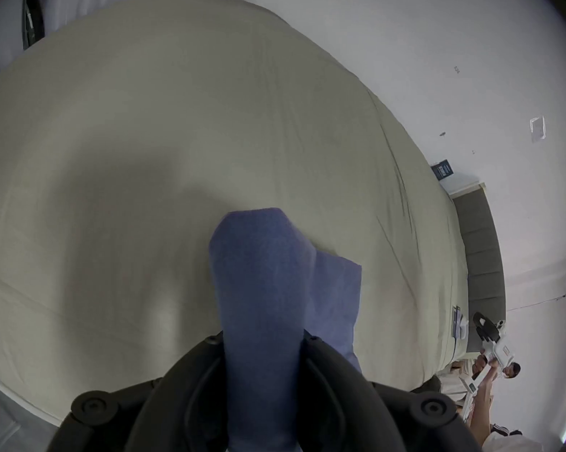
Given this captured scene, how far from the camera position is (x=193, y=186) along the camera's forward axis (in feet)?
0.598

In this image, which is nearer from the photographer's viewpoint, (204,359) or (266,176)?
(204,359)

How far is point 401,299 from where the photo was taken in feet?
1.185

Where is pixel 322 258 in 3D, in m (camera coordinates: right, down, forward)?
(0.047, 0.039, 0.241)

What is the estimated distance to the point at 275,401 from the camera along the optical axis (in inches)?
2.69

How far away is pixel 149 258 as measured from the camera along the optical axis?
139 millimetres

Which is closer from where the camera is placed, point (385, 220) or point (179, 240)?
point (179, 240)

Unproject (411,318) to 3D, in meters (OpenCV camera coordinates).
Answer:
(0.301, 0.205, 0.381)

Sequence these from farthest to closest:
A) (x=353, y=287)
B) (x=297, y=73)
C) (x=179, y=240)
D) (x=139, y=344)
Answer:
(x=297, y=73) → (x=353, y=287) → (x=179, y=240) → (x=139, y=344)

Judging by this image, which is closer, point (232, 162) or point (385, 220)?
point (232, 162)

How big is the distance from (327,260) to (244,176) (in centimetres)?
14.0

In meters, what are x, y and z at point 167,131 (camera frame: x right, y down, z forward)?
(-0.119, -0.103, 0.179)

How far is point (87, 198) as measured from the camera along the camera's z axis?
0.117 m

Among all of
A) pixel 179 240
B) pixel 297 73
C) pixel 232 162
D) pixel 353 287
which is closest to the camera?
pixel 179 240

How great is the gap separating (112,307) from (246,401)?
12.2 centimetres

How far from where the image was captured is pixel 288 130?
28.8cm

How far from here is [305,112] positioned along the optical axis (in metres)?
0.332

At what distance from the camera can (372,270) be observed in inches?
12.46

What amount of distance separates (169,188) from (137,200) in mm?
32

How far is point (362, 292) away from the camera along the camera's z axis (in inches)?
11.27

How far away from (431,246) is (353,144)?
460 millimetres

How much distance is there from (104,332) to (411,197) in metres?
0.720
